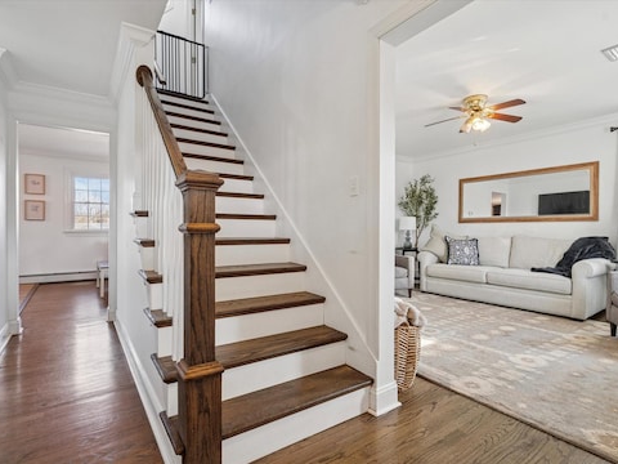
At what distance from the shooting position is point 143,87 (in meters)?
2.20

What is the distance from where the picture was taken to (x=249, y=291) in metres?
2.12

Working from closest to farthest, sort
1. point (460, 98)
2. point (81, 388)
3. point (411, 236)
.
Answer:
1. point (81, 388)
2. point (460, 98)
3. point (411, 236)

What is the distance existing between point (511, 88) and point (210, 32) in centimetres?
385

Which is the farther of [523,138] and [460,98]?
[523,138]

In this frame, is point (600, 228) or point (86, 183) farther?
point (86, 183)

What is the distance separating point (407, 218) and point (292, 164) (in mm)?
3762

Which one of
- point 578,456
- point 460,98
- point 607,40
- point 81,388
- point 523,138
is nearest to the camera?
point 578,456

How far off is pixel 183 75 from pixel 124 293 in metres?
3.74

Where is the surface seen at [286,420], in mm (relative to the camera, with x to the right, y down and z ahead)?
(-101, 865, 1514)

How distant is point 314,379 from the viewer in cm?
178

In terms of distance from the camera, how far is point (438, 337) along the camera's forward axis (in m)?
3.00

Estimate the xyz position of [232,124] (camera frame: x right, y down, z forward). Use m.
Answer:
(-0.85, -1.20, 3.70)

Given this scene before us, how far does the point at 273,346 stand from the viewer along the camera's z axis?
1776 millimetres

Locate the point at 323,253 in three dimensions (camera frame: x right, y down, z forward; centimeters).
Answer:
(10, 14, 219)

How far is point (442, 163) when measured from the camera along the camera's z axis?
6229 millimetres

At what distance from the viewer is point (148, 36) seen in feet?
8.03

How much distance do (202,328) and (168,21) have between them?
609cm

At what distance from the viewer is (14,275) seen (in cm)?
325

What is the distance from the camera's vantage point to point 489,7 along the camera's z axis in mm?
2228

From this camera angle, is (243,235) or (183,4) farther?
(183,4)

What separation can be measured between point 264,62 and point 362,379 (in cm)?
277

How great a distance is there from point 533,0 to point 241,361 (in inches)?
113
